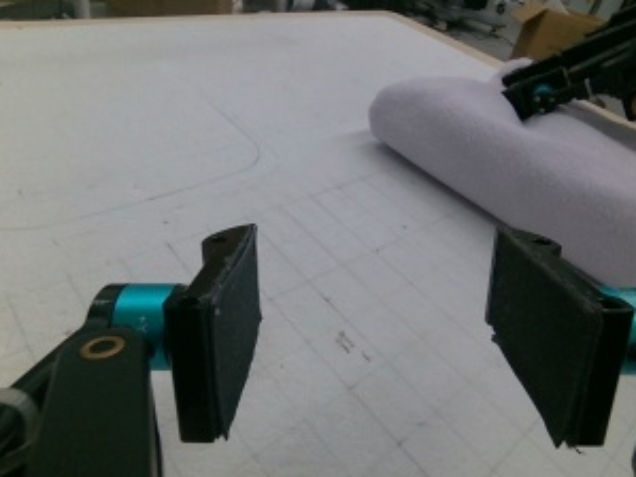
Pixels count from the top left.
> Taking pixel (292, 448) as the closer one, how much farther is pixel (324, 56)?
approx. 27.0 cm
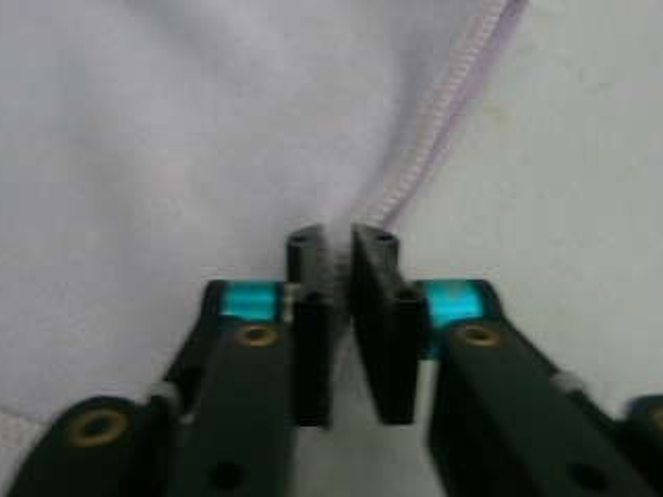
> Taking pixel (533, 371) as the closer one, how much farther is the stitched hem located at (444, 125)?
approx. 8.3 cm
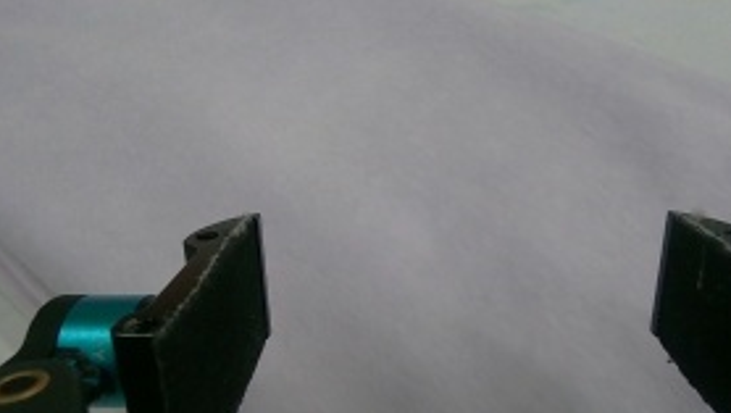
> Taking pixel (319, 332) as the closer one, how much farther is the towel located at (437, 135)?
approx. 4.8 cm
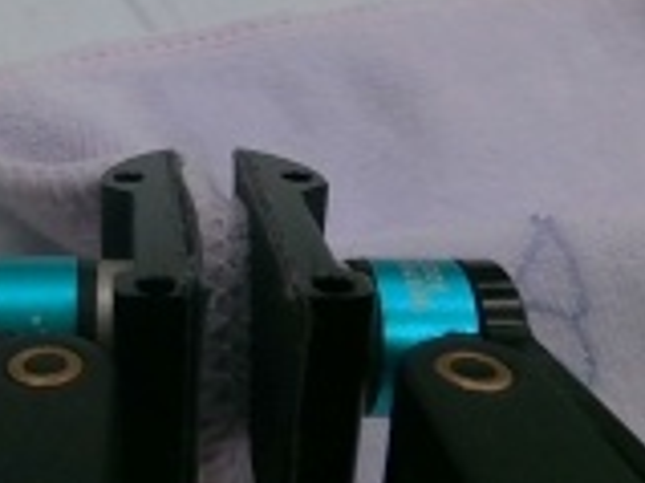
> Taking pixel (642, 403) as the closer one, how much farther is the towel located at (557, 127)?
approx. 2.9 cm
